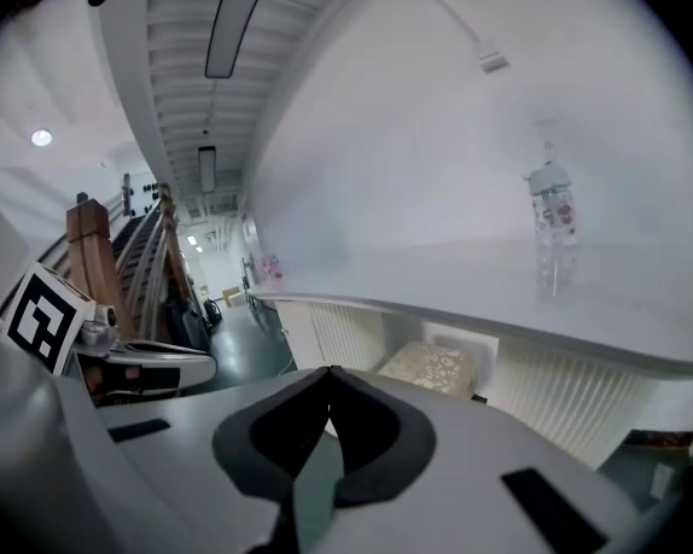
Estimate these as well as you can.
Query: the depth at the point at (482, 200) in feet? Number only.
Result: 1.6
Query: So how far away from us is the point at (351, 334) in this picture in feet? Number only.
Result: 1.8
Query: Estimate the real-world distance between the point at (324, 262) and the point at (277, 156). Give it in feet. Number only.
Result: 3.6
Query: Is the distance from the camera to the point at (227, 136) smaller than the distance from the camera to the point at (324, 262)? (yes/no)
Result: No
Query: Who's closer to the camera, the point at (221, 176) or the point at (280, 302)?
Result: point at (280, 302)
